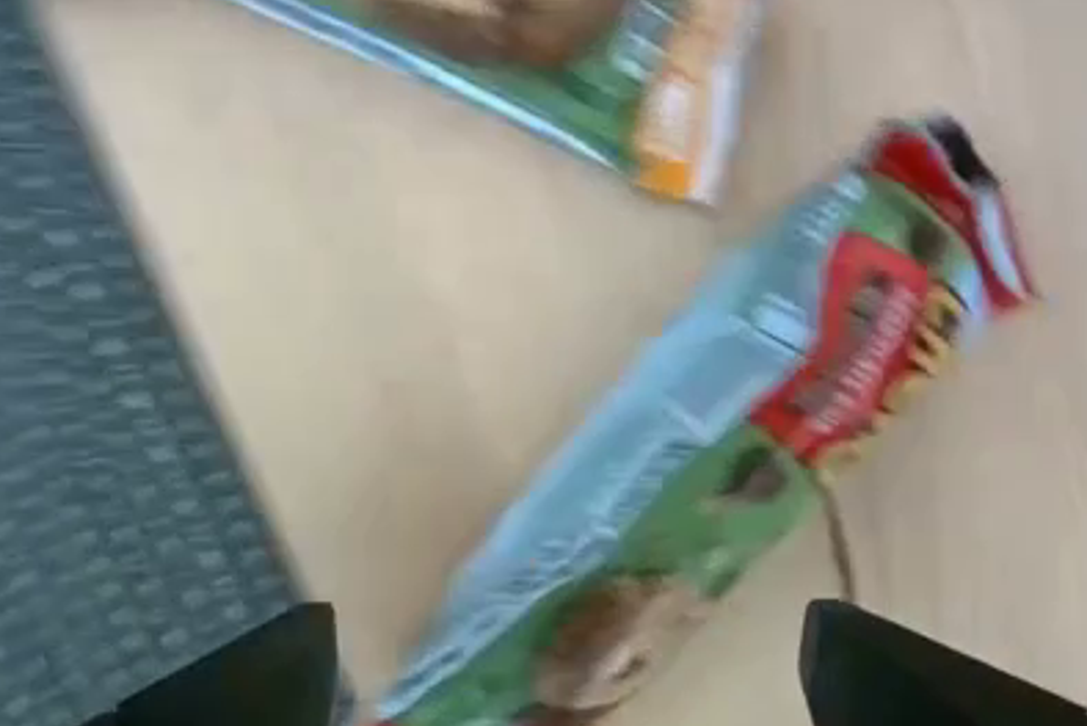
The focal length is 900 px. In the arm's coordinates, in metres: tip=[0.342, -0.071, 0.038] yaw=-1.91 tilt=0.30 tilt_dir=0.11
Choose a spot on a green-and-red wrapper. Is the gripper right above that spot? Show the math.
Green-and-red wrapper: at (685, 523)
Spot straight below the gripper: (583, 603)
Error right in the image ≈ 0.015 m
Error up in the image ≈ 0.013 m
Image right, in the arm's axes = (cos(yaw), sin(yaw)) = (cos(-1.91), sin(-1.91)) = (-0.333, -0.943)
Image up, in the arm's axes = (-sin(yaw), cos(yaw)) = (0.943, -0.333)
Move = error right × image right + error up × image up = 0.015 × (-0.333, -0.943) + 0.013 × (0.943, -0.333) = (0.007, -0.018) m
New position = tip + move = (0.342, -0.071) + (0.007, -0.018) = (0.349, -0.089) m
Distance to move = √(0.007² + (-0.018)²) = 0.019 m
Lined up (within 0.02 m)? 0.019 < 0.02, so yes
